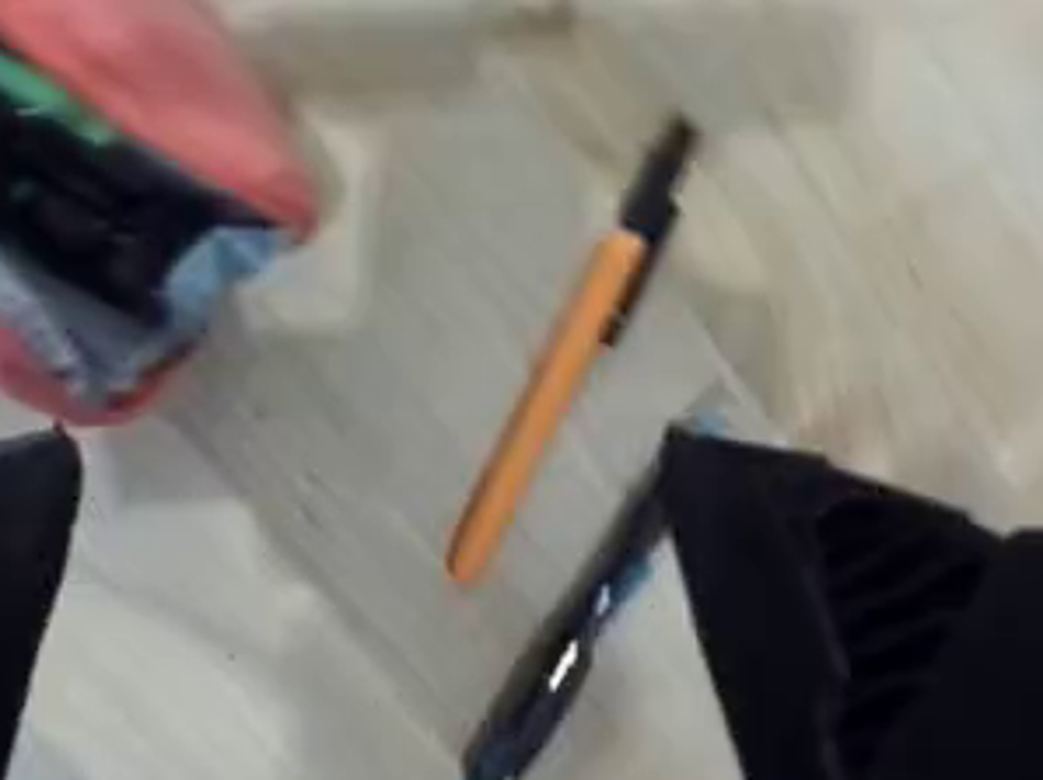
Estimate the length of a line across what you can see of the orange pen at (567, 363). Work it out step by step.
True span ≈ 14.1 cm
Edge pixels: (452, 573), (696, 133)
Apparent span = √((696 - 452)² + (573 - 133)²) = 503 px
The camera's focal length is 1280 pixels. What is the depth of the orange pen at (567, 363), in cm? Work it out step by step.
Depth = focal length · true span / apparent span = 1280 · 14.1 / 503 = 35.9 cm
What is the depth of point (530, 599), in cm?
38.4
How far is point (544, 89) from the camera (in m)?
0.34
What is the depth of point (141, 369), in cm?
29.9
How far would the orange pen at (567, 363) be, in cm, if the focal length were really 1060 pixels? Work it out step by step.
Depth = focal length · true span / apparent span = 1060 · 14.1 / 503 = 29.7 cm
